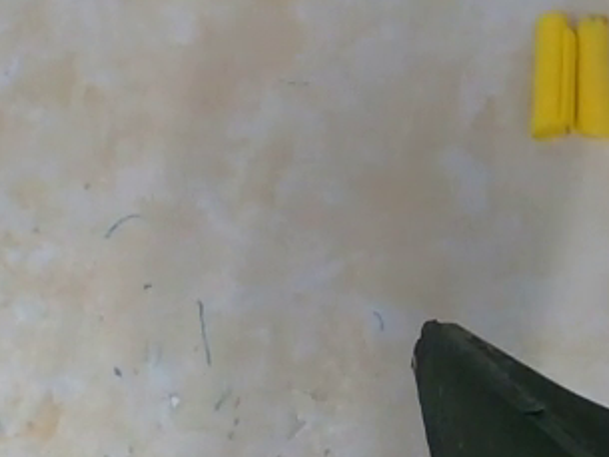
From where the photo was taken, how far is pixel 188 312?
1.073 ft

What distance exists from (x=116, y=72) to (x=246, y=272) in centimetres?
10.0

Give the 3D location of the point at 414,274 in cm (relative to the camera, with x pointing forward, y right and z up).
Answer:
(30.8, 3.7, -1.6)

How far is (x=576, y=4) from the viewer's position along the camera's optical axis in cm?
30.6

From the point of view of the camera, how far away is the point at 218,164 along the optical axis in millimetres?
332

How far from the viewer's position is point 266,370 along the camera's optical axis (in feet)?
1.04

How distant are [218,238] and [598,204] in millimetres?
134

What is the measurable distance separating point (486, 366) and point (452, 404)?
0.01 meters

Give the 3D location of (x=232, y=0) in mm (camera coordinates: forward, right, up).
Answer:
(339, -29, 90)

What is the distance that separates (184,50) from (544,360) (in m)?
0.18

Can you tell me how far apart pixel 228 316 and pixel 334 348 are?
0.04m

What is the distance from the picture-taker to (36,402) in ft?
1.11

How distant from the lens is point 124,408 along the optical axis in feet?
1.08

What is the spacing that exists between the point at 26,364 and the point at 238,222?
10.6 centimetres

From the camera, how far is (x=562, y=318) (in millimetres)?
295

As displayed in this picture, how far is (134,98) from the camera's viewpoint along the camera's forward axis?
34.4 centimetres

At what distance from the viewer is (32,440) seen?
0.34 metres

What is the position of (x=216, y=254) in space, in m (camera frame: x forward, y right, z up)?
(0.327, -0.034, -0.010)
